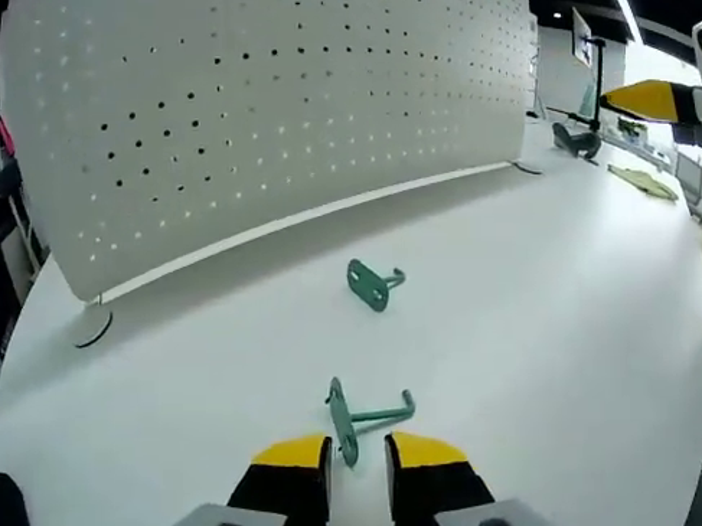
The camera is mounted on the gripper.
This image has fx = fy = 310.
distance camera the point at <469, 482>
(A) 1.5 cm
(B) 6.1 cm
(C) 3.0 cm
B

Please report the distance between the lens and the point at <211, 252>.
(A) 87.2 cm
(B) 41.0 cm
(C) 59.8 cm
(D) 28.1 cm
D

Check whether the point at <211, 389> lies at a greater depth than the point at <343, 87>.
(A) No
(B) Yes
A

